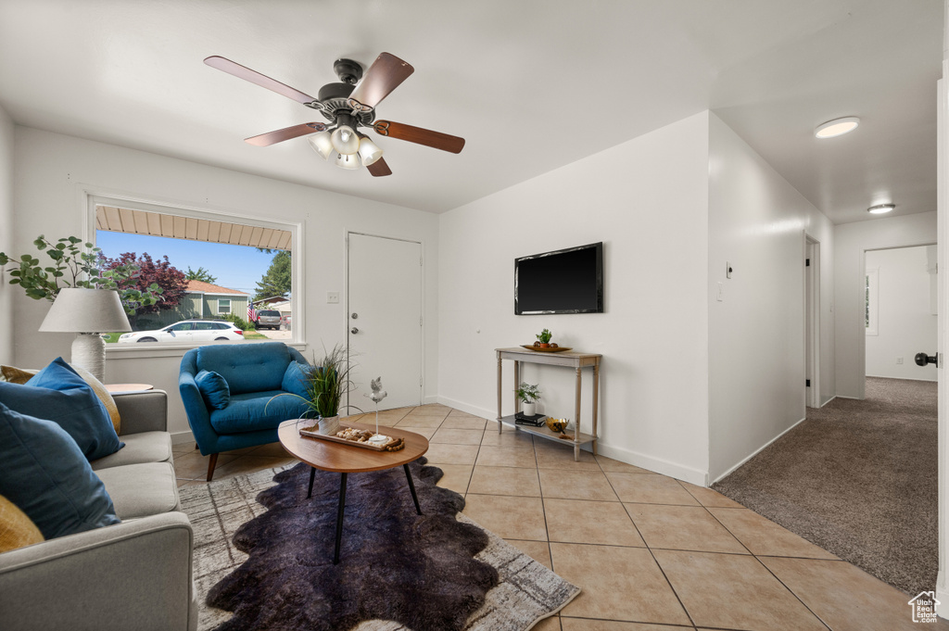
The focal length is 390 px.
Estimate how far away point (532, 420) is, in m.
3.295
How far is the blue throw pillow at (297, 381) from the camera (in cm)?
314.5
